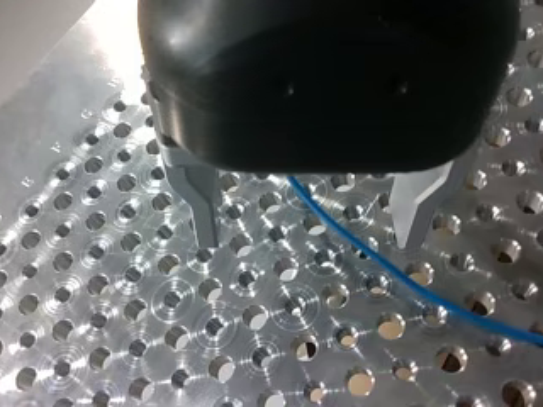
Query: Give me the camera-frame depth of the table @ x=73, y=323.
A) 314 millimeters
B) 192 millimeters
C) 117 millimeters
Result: B
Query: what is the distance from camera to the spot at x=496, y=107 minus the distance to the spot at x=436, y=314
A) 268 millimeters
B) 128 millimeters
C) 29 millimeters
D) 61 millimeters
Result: C
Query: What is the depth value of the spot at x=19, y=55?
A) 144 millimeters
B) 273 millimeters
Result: B
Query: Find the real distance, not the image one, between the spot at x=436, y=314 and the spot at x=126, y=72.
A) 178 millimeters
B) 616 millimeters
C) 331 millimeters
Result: A
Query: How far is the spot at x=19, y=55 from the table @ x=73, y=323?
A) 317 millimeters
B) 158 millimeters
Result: B
